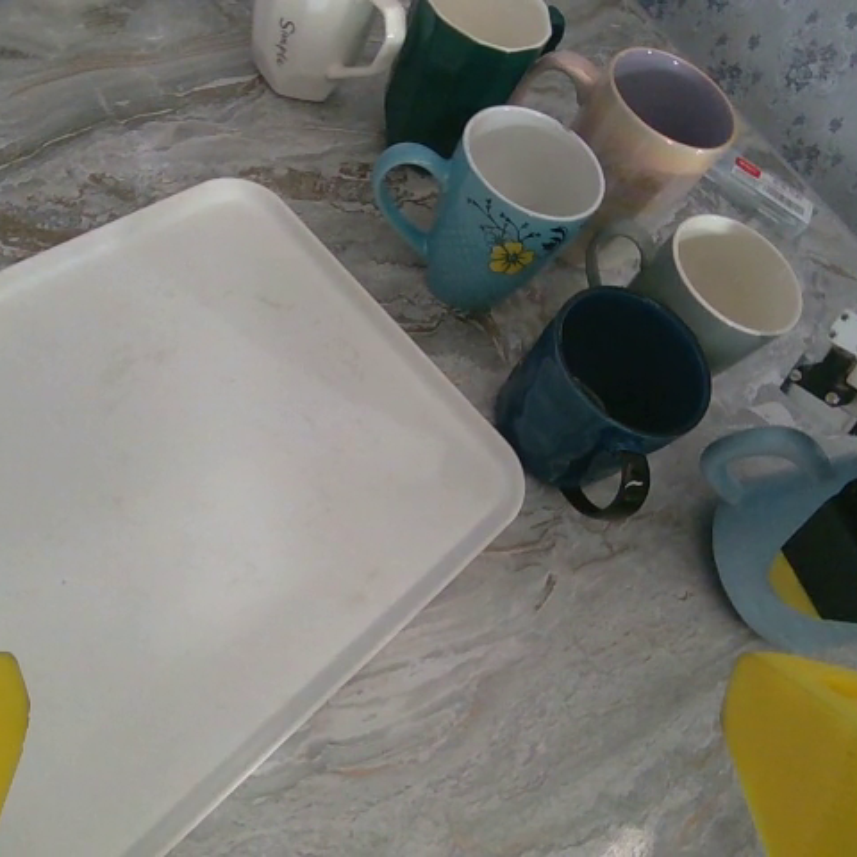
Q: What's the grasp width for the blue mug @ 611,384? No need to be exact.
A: 3 inches
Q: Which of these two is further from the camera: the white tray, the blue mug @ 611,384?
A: The blue mug
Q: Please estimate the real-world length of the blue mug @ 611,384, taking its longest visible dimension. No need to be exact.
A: 4 inches
